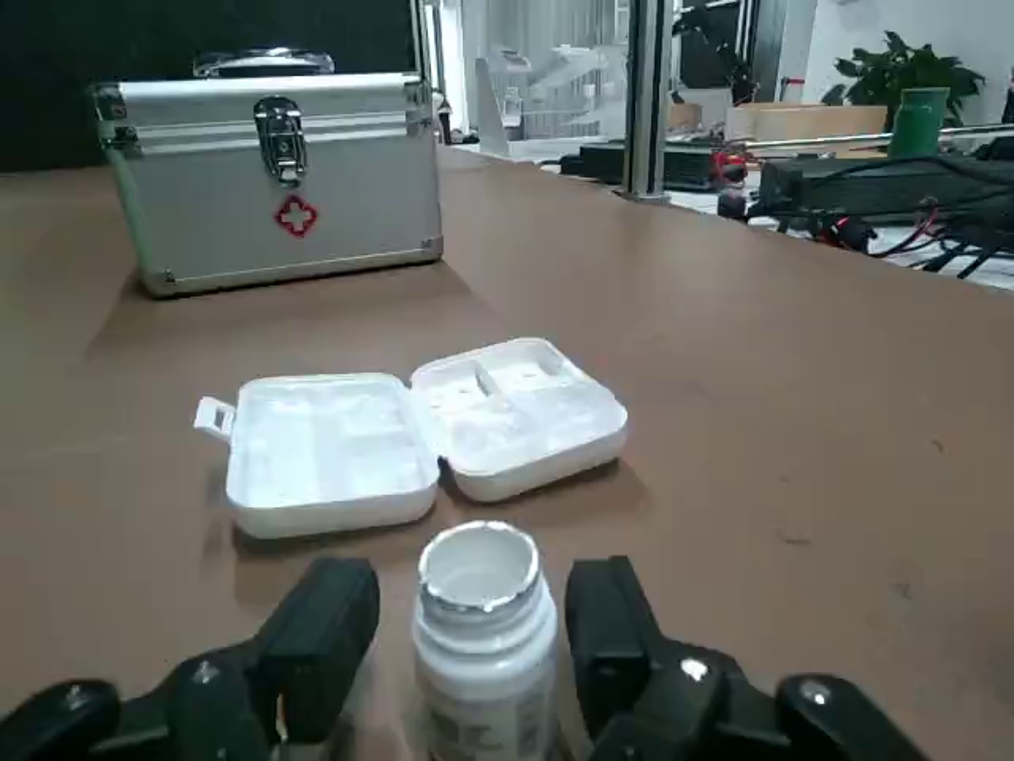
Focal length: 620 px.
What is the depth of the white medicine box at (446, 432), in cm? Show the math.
Physical size ≈ 15.3 cm
Opposite edges: (229, 467), (622, 405)
Size in pixels = √((622 − 229)² + (467 − 405)²) = 398 px
Distance from the camera = focal length × physical size ÷ size in pixels = 620 × 15.3 ÷ 398 = 23.8 cm
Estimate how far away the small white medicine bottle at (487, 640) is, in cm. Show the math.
Physical size ≈ 3.1 cm
Opposite edges: (414, 640), (556, 640)
Size in pixels = 556 − 414 = 142 px
Distance from the camera = focal length × physical size ÷ size in pixels = 620 × 3.1 ÷ 142 = 13.5 cm
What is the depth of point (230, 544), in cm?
22.0
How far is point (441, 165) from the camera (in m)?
1.271
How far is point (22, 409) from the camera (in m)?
0.326
